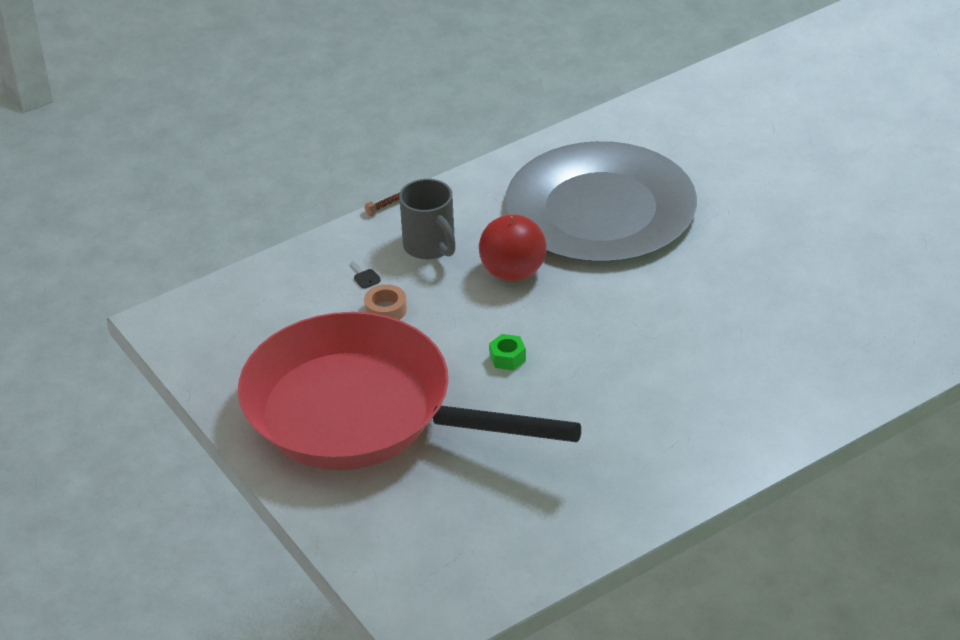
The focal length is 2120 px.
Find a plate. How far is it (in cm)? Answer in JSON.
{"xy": [603, 199], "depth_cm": 270.9}
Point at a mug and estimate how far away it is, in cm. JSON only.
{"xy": [427, 219], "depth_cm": 259.6}
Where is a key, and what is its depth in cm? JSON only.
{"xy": [365, 276], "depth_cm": 261.2}
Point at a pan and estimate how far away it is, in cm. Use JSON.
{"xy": [360, 392], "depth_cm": 245.6}
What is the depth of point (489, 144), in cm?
398.1
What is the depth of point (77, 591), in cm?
318.4
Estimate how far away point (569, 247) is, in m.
2.627
